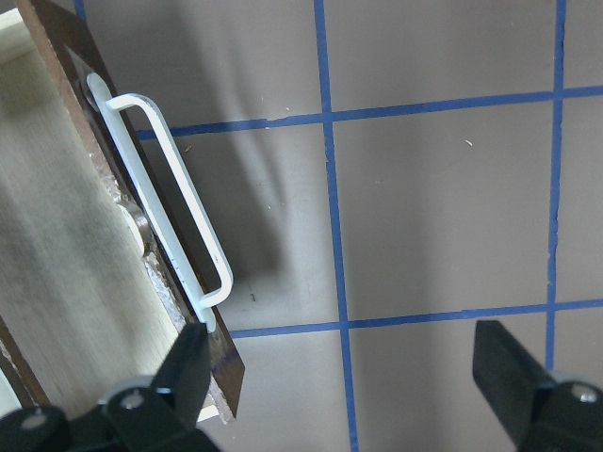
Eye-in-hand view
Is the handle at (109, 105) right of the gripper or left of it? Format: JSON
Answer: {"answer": "left"}
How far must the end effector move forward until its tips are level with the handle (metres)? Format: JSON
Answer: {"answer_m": 0.175}
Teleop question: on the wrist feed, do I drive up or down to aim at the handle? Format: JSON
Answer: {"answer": "up"}
